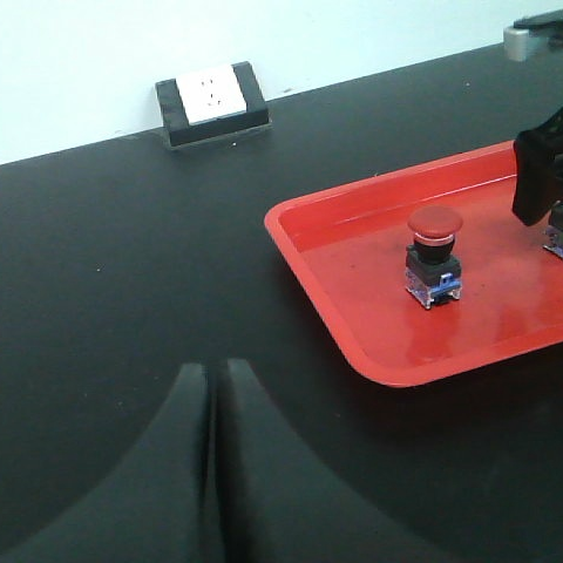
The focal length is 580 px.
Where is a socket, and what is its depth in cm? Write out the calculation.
Location: (212, 102)
Endpoints: (162, 115), (260, 91)
Size in pixels = √((260 − 162)² + (115 − 91)²) = 101 px
Physical size ≈ 14.5 cm
Distance = focal length × physical size / size in pixels = 580 × 14.5 / 101 = 83.3 cm
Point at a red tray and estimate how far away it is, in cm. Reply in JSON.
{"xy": [343, 237], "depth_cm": 56.6}
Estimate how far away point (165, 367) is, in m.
0.46
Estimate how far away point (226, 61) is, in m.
0.86
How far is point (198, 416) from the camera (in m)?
0.09
